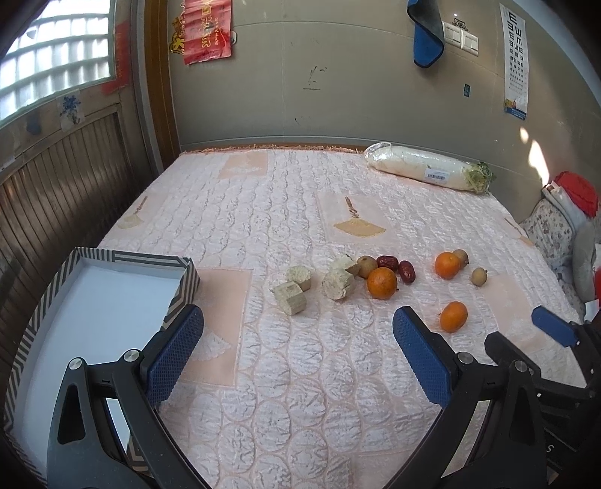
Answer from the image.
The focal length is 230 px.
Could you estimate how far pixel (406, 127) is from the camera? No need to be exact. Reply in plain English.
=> Pixel (406, 127) has a depth from the camera of 65 centimeters.
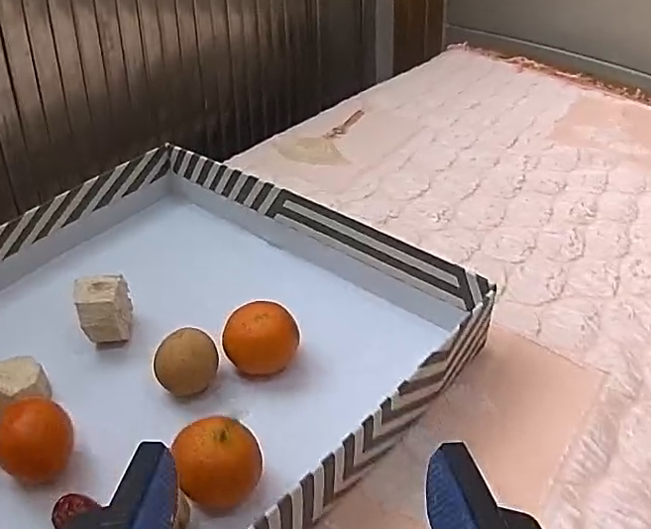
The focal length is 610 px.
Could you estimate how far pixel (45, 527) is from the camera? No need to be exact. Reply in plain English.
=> Pixel (45, 527) has a depth from the camera of 19 centimeters.
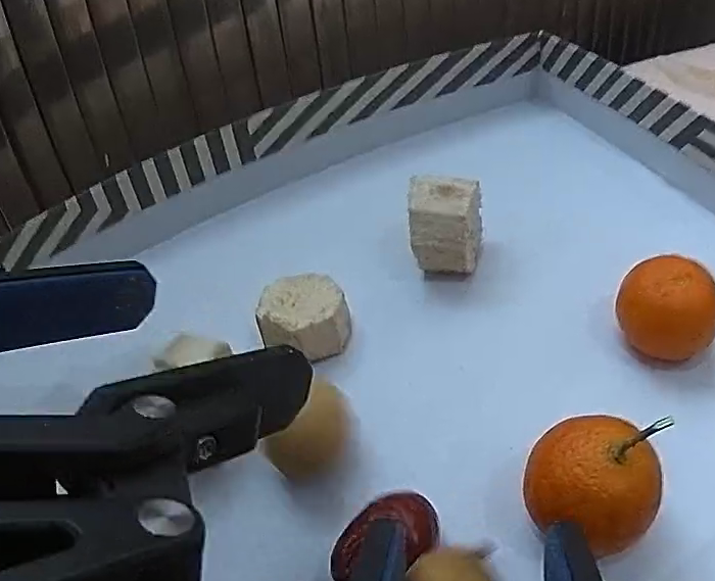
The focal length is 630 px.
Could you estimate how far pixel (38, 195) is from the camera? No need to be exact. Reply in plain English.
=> Pixel (38, 195) has a depth from the camera of 34 centimeters.
